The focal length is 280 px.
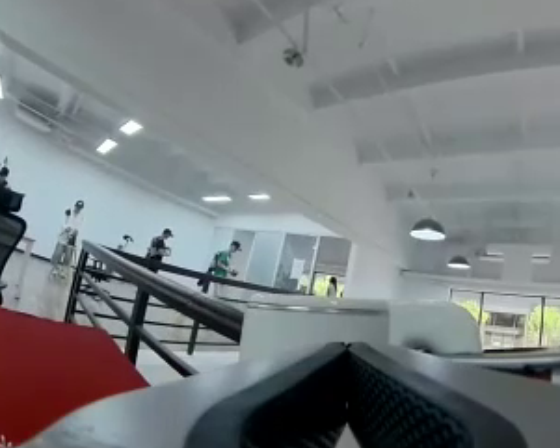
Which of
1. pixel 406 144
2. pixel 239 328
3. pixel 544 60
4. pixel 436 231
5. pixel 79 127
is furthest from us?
pixel 79 127

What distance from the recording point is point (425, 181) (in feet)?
15.083

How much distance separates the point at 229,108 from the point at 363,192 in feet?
9.170

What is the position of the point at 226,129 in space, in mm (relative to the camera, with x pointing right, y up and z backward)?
(-575, 967, -2829)

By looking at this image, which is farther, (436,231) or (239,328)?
(436,231)

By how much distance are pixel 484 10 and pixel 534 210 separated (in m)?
4.194

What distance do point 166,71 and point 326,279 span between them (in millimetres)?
4081

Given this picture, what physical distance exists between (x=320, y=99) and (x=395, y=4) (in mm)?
1658

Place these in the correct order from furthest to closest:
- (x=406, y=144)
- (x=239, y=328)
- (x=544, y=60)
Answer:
(x=406, y=144)
(x=544, y=60)
(x=239, y=328)

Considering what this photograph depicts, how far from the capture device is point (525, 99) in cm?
224.4

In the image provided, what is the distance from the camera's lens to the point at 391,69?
104.07 inches

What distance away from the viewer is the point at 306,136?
3.674 metres

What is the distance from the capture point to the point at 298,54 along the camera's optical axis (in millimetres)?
1944

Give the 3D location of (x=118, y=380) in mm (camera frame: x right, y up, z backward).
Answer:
(-409, -384, -630)

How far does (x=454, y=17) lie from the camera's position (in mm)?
1791

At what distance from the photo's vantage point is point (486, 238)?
16.066 feet

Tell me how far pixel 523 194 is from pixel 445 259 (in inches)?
85.13

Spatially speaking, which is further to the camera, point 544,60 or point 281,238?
point 281,238

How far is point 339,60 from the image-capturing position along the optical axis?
2761 mm

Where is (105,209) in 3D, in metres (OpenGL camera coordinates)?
(-3.266, 0.233, -5.005)

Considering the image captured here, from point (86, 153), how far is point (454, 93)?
19.427 ft

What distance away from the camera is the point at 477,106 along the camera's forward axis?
8.749 ft

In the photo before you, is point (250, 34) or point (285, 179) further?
point (285, 179)
